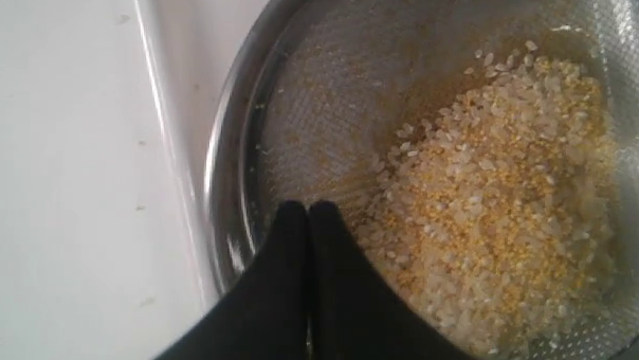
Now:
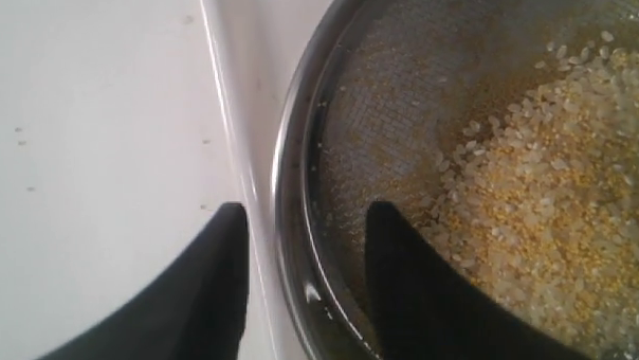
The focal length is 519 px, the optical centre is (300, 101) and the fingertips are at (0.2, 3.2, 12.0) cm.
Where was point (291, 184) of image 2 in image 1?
[226, 183]
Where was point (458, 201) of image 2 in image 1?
[393, 200]
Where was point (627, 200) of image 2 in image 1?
[549, 198]
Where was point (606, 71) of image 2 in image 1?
[530, 78]
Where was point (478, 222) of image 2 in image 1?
[412, 220]
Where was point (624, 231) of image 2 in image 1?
[546, 227]
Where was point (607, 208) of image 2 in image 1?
[531, 205]
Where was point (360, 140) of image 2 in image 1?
[298, 141]
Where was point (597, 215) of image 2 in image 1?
[521, 212]
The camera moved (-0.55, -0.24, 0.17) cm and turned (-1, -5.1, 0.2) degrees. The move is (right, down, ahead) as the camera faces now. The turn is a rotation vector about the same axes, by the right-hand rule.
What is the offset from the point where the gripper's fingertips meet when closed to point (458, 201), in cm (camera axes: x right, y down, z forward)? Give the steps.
In image 1: (393, 200)
Lens distortion: small
Corrected for the turn = (393, 200) rotated by (1, 5.1, -0.2) degrees = (442, 192)
Parallax in x = 442 - 458 = -16 px
Pixels from centre = 442 - 300 = 142 px
Depth = (focal length × move right - pixels from centre × move ahead) / parallax = (519 × (-0.55) - 142 × 0.17) / (-16) = (-285.45 - 24.14) / (-16) = -309.59 / (-16) = 19.3 cm
Right of the camera = (x - centre x) × depth / focal length = (458 - 300) × 19.3 / 519 = 5.9 cm
Down from the camera = (y - centre y) × depth / focal length = (201 - 101) × 19.3 / 519 = 3.7 cm
From the fingertips = (right, down, depth) - fingertips = (5.9, 3.7, 19.3) - (0.2, 3.2, 12.0) = (5.7, 0.5, 7.3) cm
If I closed now, would that point be between the fingertips? no
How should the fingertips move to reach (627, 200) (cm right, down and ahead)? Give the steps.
In image 1: (549, 198)
Lens distortion: small
Corrected for the turn = (549, 198) rotated by (1, 5.1, -0.2) degrees = (608, 192)
Parallax in x = 608 - 627 = -19 px
Pixels from centre = 608 - 300 = 308 px
Depth = (focal length × move right - pixels from centre × move ahead) / parallax = (519 × (-0.55) - 308 × 0.17) / (-19) = (-285.45 - 52.36) / (-19) = -337.81 / (-19) = 17.8 cm
Right of the camera ≈ 11.1 cm
Down from the camera ≈ 3.3 cm
From the fingertips = (right, down, depth) - fingertips = (11.1, 3.3, 17.8) - (0.2, 3.2, 12.0) = (10.9, 0.1, 5.8) cm
If I closed now, would that point be between the fingertips? no
